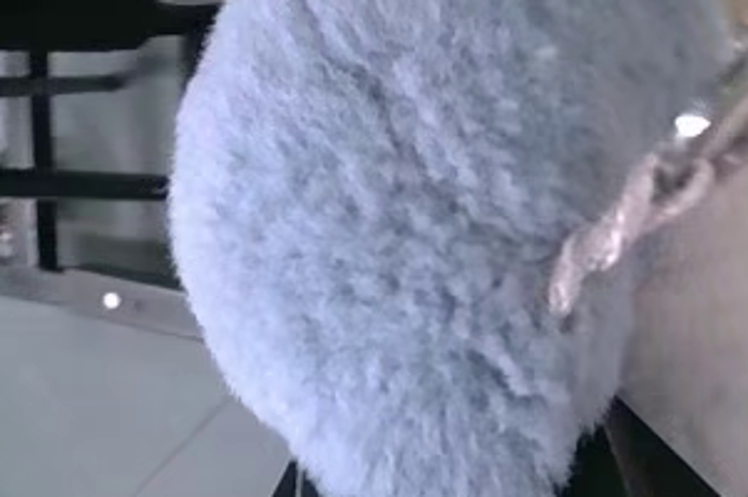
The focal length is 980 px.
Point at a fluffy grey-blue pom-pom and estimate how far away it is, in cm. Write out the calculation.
Position in the image: (433, 85)
Edge pixels: (179, 116), (563, 238)
Apparent span = sqrt((563 - 179)**2 + (238 - 116)**2) = 403 px
Real span ~ 3.0 cm
Depth = focal length * real span / apparent span = 980 * 3.0 / 403 = 7.3 cm
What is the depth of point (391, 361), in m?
0.068
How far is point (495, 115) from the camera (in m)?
0.068
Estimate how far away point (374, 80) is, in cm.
7.0
